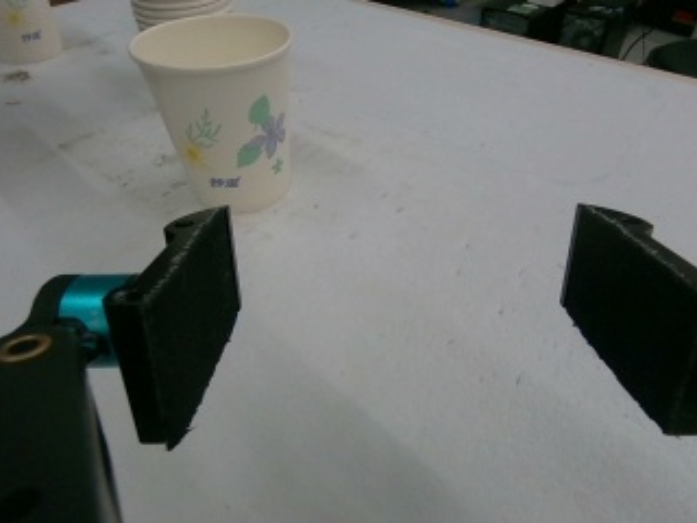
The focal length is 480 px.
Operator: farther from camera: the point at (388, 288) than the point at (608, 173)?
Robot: No.
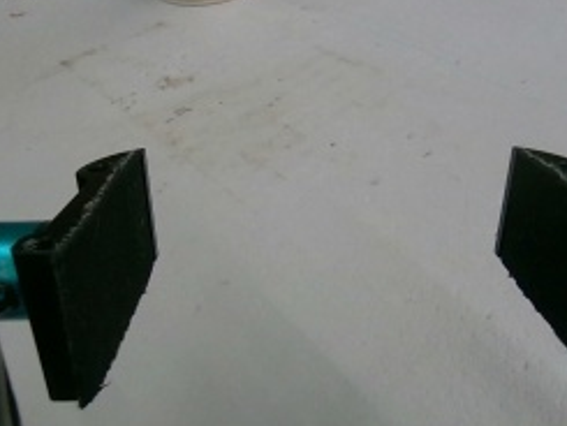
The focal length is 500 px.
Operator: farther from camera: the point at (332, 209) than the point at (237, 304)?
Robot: Yes.
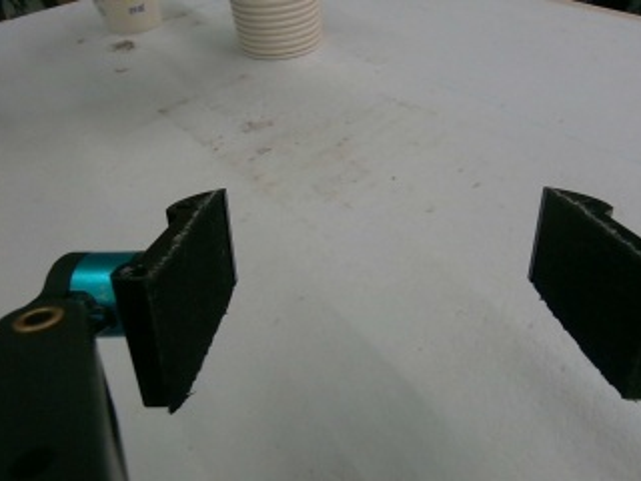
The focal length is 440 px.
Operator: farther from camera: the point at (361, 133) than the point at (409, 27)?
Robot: No.
